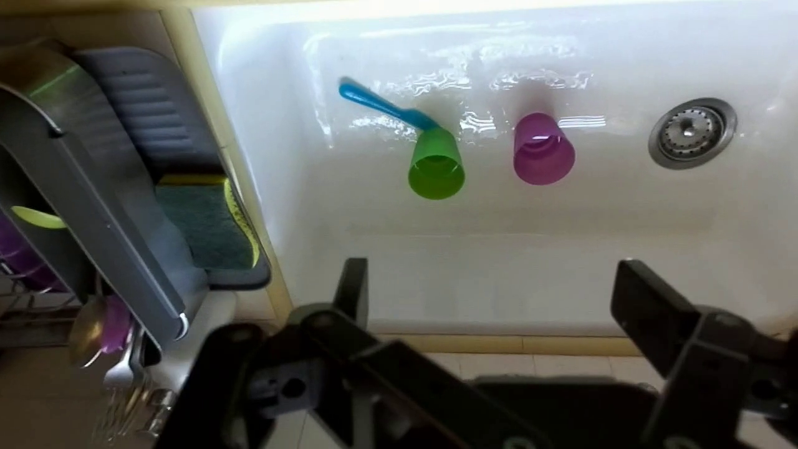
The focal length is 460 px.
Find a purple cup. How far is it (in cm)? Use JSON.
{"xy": [542, 152], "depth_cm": 58.5}
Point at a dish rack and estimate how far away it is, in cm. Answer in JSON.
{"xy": [107, 218], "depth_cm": 38.9}
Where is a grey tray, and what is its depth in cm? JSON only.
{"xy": [139, 100], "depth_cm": 42.4}
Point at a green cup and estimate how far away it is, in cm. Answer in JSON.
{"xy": [436, 148], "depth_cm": 61.6}
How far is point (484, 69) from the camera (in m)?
0.603
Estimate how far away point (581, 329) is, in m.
0.671
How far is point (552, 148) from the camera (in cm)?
58.0
